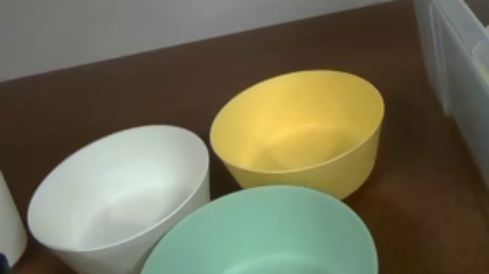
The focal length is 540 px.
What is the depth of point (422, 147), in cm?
38.5
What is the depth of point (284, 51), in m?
0.56
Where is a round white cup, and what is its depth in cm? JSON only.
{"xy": [124, 188], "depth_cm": 39.3}
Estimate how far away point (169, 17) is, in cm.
62.8
